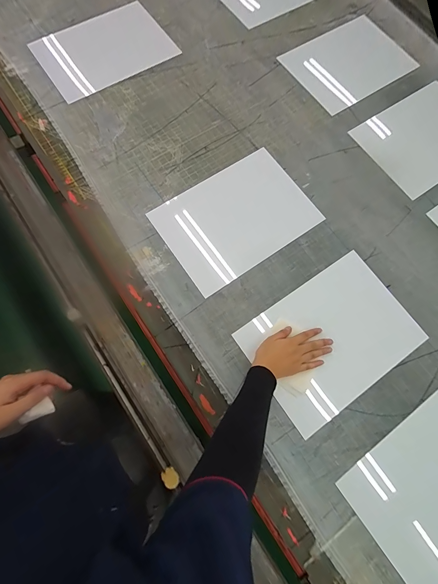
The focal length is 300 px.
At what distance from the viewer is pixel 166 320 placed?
63.2cm

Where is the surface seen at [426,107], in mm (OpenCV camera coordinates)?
(554, -492, 789)

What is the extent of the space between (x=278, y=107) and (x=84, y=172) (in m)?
0.532

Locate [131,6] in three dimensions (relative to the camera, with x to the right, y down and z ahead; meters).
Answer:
(-0.251, -0.816, 0.845)

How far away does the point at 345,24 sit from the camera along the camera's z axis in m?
0.865

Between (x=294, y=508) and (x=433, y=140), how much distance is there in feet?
3.039

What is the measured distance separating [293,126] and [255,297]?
0.475m

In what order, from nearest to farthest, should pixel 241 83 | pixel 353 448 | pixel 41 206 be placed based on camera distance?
pixel 353 448 → pixel 41 206 → pixel 241 83

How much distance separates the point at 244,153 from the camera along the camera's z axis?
2.464 feet

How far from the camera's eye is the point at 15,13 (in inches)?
33.06

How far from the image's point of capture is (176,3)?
853 millimetres

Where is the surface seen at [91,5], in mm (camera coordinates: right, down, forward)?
(-373, -838, 865)

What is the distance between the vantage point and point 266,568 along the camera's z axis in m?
0.512

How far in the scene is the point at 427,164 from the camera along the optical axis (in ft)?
2.472

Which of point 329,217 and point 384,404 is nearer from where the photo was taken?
point 384,404

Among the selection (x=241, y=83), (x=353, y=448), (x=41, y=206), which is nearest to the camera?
(x=353, y=448)

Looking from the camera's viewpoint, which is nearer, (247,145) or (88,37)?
(247,145)

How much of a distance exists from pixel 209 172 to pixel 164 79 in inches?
12.47

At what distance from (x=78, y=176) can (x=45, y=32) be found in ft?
1.634

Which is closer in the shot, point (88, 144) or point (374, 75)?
point (88, 144)

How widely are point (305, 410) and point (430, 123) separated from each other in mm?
808

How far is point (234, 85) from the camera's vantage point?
814 mm

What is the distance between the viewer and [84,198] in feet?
2.318
